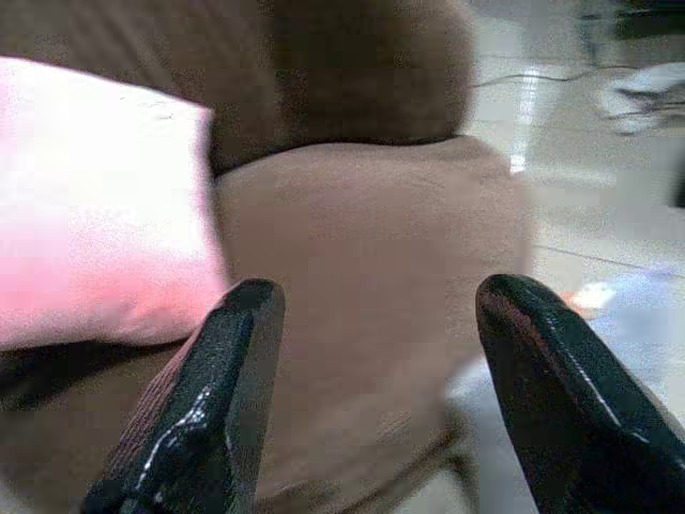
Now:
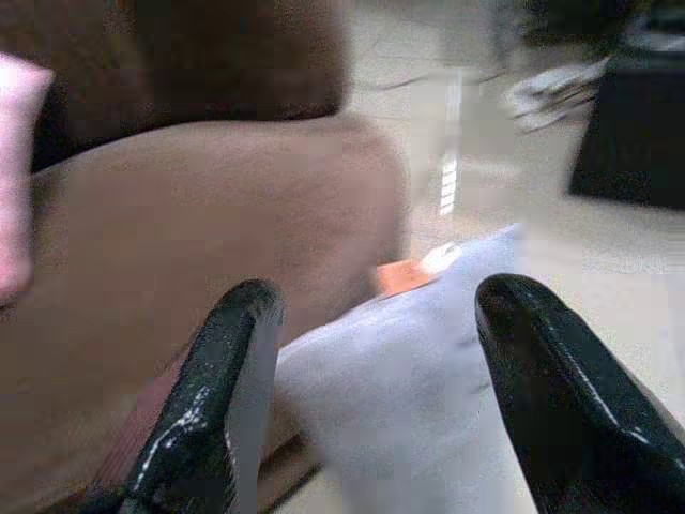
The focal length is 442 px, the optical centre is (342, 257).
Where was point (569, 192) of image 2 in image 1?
[676, 203]
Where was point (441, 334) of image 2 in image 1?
hidden
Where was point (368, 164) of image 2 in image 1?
[499, 194]
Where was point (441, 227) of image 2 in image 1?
[537, 237]
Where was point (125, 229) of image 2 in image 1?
[295, 258]
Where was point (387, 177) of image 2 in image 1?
[517, 206]
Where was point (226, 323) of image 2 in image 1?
on the gripper
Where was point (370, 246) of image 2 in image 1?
hidden
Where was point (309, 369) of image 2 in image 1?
[481, 396]
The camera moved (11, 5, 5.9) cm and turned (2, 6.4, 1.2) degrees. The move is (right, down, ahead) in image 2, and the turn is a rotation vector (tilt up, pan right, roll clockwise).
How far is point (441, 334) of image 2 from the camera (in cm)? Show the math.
Match in image 1: hidden, so can't triangulate
Depth by eye ≈ 37.5 cm
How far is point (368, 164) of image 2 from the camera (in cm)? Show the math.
Match in image 1: (499, 194)
Lens distortion: small
Without the rotation = (499, 194) rotated by (-2, -6.4, -1.2) degrees = (444, 209)
Disparity in x = 444 − 368 = 76 px
Pixels from centre = 444 − 342 = 102 px
Depth = (focal length × move right − pixels from centre × move ahead) / disparity = (442 × 11 − 102 × 5.9) / 76 = (4862 − 601.8) / 76 = 4260.2 / 76 = 56.1 cm
